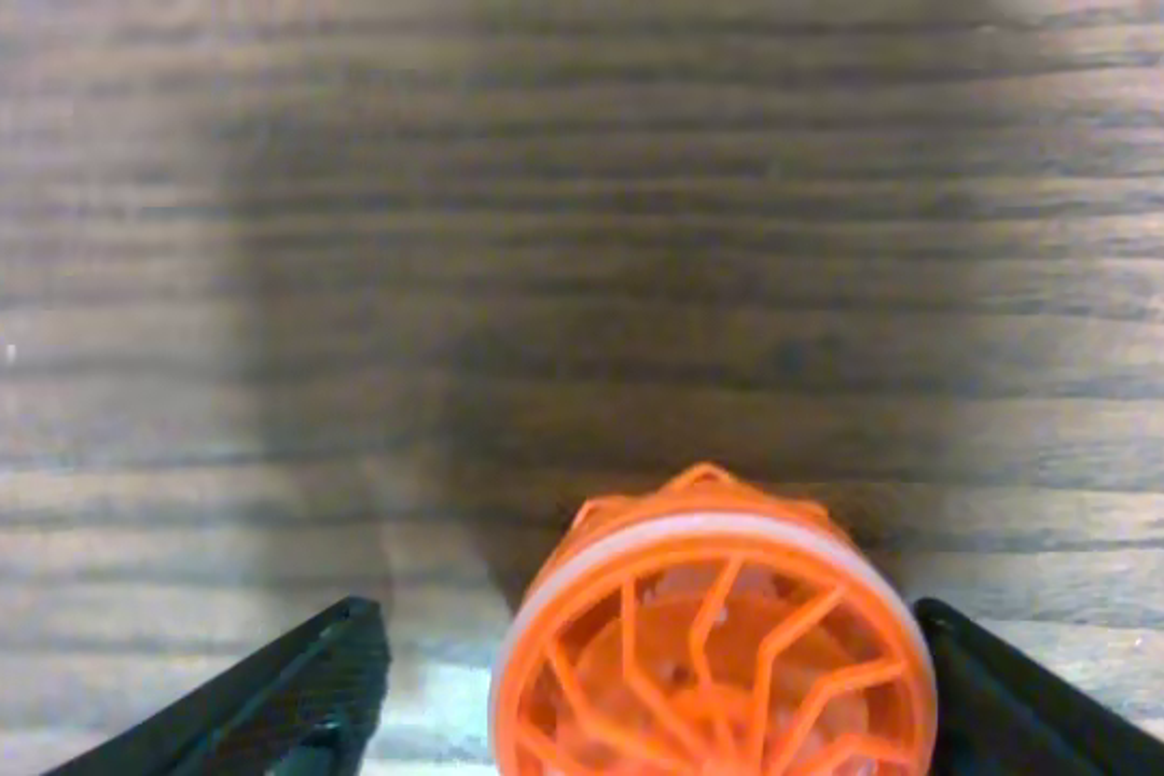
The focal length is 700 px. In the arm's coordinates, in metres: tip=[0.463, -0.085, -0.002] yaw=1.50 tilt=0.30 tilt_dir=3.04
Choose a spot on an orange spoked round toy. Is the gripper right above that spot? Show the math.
Orange spoked round toy: pixel (716, 660)
Going straight down, the gripper lands at: (622, 636)
Error right in the image ≈ 0.011 m
Error up in the image ≈ 0.007 m, ignoring height (the point only appears below the landing spot because of the viewpoint)
Image right, in the arm's axes = (cos(yaw), sin(yaw)) = (cos(1.50), sin(1.50)) = (0.071, 0.997)
Image up, in the arm's axes = (-sin(yaw), cos(yaw)) = (-0.997, 0.071)
Move = error right × image right + error up × image up = 0.011 × (0.071, 0.997) + 0.007 × (-0.997, 0.071) = (-0.006, 0.011) m
New position = tip + move = (0.463, -0.085) + (-0.006, 0.011) = (0.457, -0.074) m
Length of the move = √((-0.006)² + 0.011²) = 0.013 m
Lined up (within 0.02 m)? 0.013 < 0.02, so yes
